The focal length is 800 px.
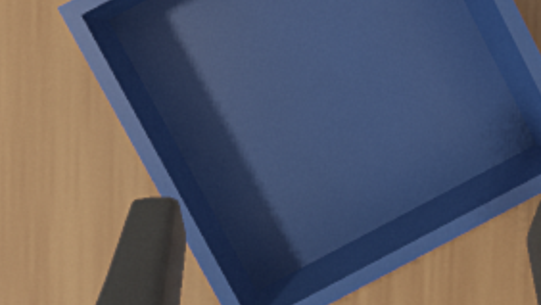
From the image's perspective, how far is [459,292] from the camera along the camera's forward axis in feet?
0.901

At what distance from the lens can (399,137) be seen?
0.871ft

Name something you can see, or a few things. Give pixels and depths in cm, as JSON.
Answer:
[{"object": "tray", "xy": [329, 81], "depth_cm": 26.4}]

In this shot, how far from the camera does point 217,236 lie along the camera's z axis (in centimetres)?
25.6

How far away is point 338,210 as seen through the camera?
0.883 feet
